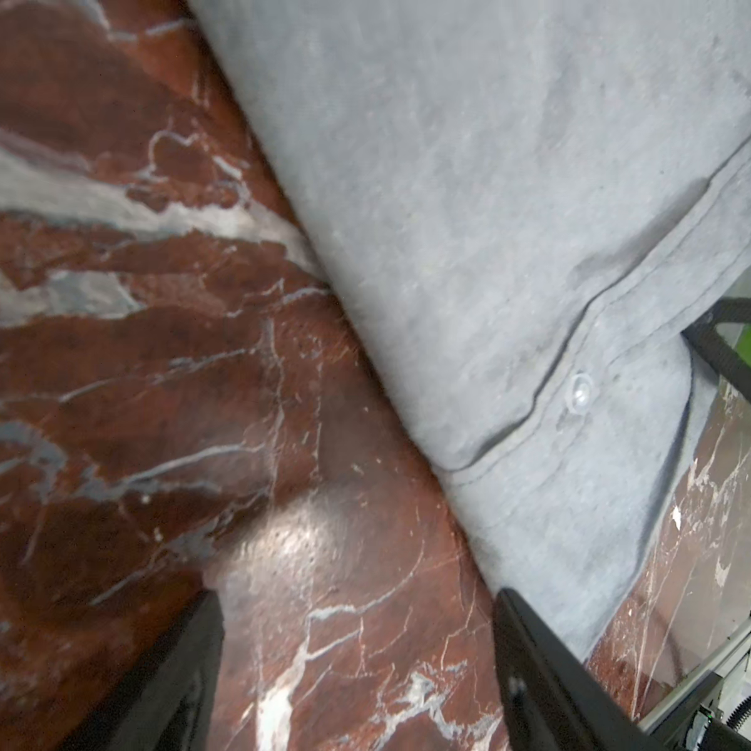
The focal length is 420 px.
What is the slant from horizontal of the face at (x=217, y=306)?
Around 0°
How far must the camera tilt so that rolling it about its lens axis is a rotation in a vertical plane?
Around 50°
